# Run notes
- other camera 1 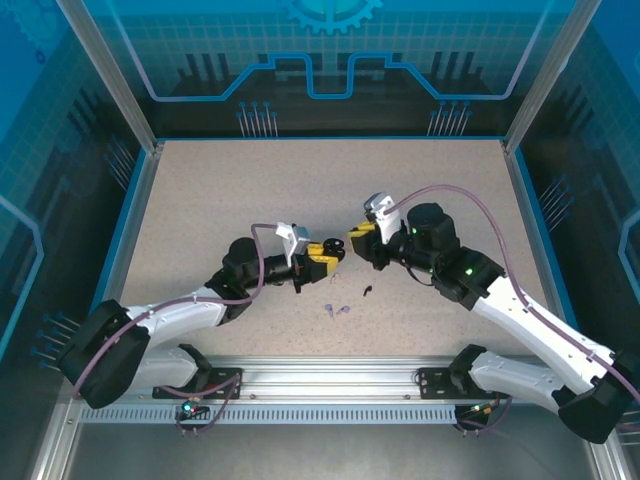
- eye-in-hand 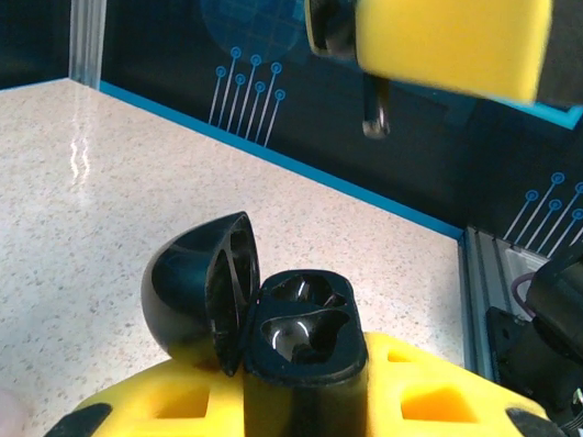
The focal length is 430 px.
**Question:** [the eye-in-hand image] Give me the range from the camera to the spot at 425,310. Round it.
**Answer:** 47 centimetres

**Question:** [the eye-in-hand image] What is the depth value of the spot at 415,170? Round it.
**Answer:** 68 centimetres

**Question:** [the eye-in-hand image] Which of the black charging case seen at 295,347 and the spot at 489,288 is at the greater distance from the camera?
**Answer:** the spot at 489,288

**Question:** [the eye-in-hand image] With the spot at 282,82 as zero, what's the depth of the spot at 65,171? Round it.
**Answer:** -19 centimetres

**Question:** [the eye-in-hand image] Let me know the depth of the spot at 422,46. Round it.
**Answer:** 8 centimetres

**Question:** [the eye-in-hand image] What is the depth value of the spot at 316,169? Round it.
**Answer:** 73 centimetres

